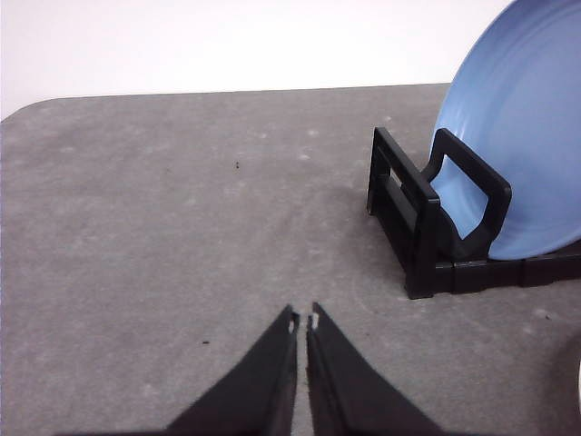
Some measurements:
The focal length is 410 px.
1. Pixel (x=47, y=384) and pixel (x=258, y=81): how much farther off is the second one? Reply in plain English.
Roughly 46.6 centimeters farther from the camera.
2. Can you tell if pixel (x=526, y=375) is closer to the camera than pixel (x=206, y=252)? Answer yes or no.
Yes.
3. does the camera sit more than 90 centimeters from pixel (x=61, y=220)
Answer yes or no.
No.
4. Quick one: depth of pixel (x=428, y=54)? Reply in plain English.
About 68.8 centimeters from the camera.
